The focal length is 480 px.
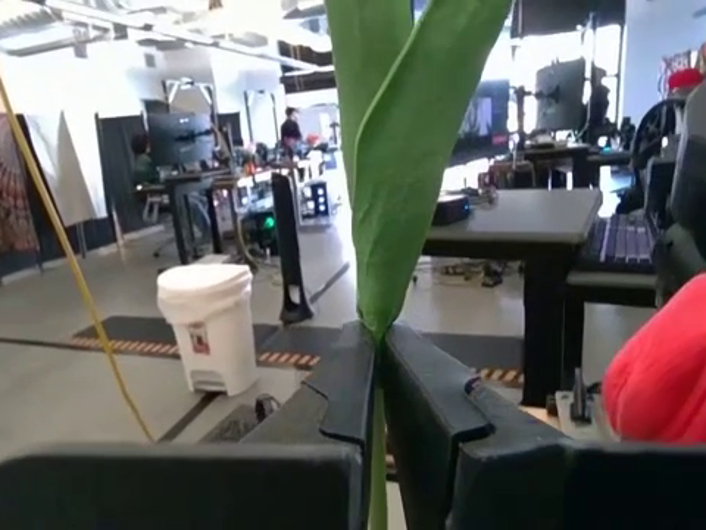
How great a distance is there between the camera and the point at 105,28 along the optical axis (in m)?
4.697

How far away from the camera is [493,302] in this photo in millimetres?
3290

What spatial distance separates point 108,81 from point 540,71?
4.339m

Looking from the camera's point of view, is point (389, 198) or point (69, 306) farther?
point (69, 306)

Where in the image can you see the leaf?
(400, 162)

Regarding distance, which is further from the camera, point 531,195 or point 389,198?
point 531,195

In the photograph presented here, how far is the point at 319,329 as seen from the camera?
3.060m

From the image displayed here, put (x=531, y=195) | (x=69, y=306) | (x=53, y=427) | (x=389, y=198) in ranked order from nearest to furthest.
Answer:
1. (x=389, y=198)
2. (x=531, y=195)
3. (x=53, y=427)
4. (x=69, y=306)

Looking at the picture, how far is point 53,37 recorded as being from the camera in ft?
15.244

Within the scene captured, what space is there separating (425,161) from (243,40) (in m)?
5.668

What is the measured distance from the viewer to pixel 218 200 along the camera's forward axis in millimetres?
4422

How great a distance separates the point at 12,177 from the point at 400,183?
5678mm

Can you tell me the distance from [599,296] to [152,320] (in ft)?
10.495

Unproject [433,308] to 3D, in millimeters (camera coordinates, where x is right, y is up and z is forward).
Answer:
(537, -294, 3249)

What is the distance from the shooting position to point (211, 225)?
432.3cm

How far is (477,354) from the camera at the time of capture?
8.485 ft

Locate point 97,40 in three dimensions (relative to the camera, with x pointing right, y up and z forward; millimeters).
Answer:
(-2559, 2248, 4643)

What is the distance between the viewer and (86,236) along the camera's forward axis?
5318mm
